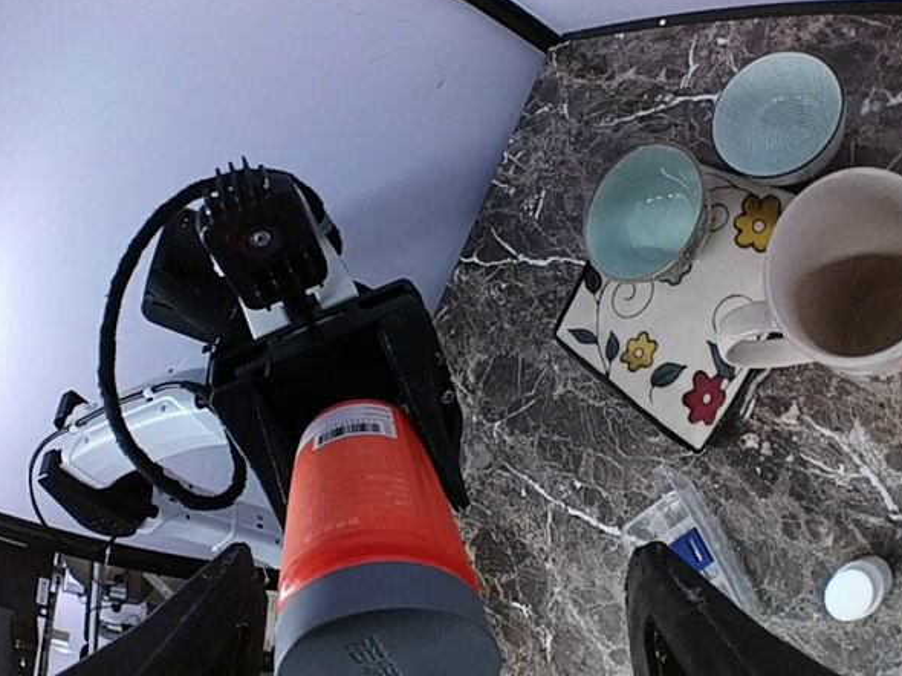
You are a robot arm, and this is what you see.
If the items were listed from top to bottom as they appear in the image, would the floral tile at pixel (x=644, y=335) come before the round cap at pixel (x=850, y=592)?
yes
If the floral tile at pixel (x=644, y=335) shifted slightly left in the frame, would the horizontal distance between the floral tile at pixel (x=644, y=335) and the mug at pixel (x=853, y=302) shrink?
no
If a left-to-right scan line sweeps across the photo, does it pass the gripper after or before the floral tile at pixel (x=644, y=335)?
before
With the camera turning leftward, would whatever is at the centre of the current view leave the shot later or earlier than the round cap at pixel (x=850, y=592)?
later
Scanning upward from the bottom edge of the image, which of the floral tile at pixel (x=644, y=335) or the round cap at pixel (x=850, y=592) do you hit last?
the floral tile
